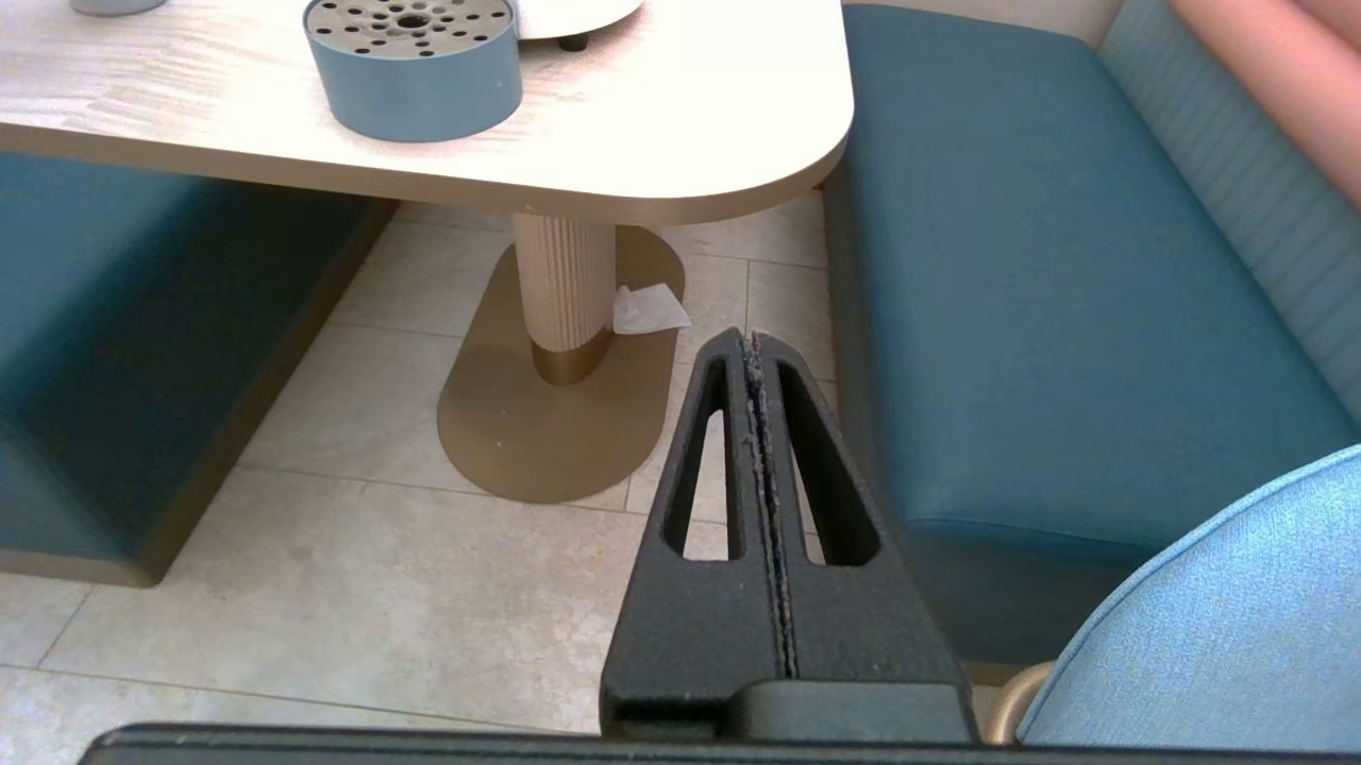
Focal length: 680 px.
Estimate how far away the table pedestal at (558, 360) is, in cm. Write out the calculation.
Physical size ≈ 38.1 cm
Edge pixels: (462, 345), (670, 378)
Size in the image = √((670 − 462)² + (378 − 345)²) = 211 px
Distance = focal length × physical size ÷ size in the image = 680 × 38.1 ÷ 211 = 122.8 cm
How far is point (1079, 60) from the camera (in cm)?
120.3
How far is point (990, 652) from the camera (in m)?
0.795
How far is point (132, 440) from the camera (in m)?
0.815
